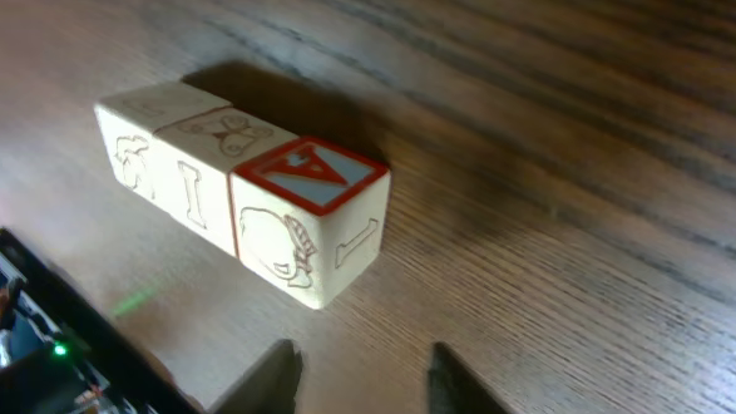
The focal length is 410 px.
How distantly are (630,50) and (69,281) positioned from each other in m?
0.473

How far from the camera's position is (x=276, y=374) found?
0.241ft

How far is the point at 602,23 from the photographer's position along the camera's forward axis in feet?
0.232

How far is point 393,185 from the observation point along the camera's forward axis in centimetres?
11.1

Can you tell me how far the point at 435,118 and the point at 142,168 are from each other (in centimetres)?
9.0

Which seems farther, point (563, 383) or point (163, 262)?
point (163, 262)

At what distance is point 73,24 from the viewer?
171 mm

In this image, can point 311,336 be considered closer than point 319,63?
No

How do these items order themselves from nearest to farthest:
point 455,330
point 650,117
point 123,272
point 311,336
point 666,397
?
point 650,117
point 666,397
point 455,330
point 311,336
point 123,272

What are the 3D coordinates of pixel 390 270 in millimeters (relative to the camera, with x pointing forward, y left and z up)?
(126, -7, -20)

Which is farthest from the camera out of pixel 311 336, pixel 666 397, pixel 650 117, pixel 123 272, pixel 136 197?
pixel 123 272

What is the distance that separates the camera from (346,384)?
0.171 metres

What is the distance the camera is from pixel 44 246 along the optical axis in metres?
0.382

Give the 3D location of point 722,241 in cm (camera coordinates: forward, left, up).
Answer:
(7.4, -6.4, -0.6)

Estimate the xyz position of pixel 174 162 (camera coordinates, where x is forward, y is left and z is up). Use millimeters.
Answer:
(110, 53, 12)

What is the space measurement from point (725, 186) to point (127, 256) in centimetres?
28.8

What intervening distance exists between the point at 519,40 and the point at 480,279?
5.9cm

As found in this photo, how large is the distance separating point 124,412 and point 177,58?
1.136ft

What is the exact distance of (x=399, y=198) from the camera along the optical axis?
0.112 metres

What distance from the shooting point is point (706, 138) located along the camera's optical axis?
2.74 inches

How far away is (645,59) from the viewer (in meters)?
0.069

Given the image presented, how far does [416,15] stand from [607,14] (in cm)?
3.6

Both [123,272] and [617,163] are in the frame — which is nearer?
[617,163]
